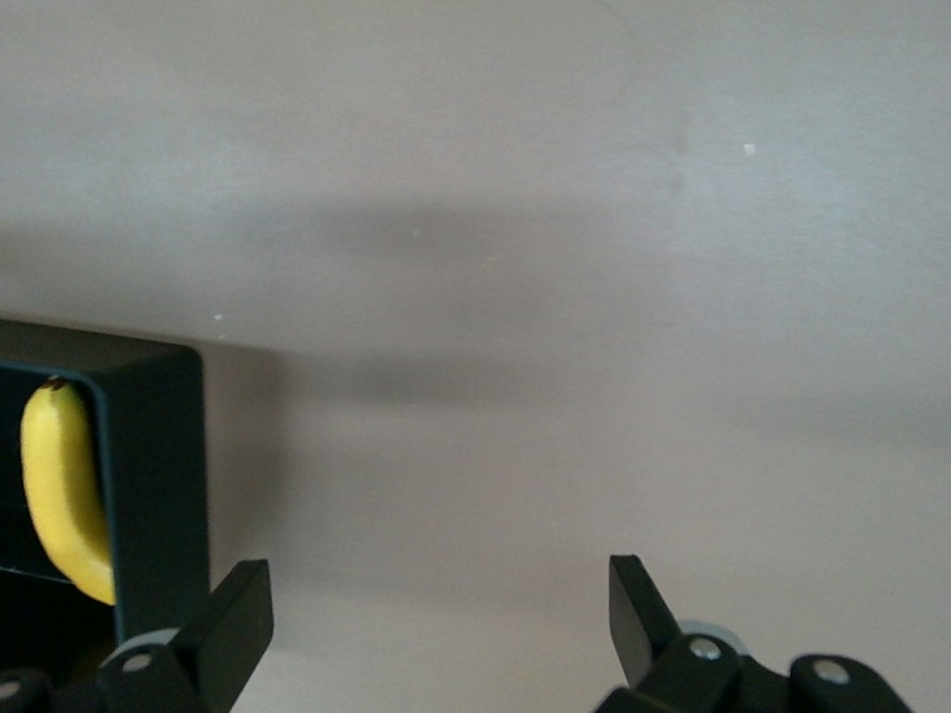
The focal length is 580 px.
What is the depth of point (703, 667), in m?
0.099
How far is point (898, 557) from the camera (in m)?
0.353
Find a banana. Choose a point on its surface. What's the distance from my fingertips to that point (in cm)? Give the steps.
Where the fingertips would meet: pixel (441, 568), depth ≈ 16.4 cm
Banana: pixel (61, 489), depth ≈ 40.2 cm
Forward = object depth − fingertip depth = 40.2 − 16.4 = 23.8 cm
Right of the fingertips ≈ -28.4 cm
Down from the fingertips ≈ 3.3 cm
Distance = √(forward² + right² + down²) = √(23.8² + (-28.4)² + 3.3²) = 37.2 cm
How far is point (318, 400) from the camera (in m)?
0.397
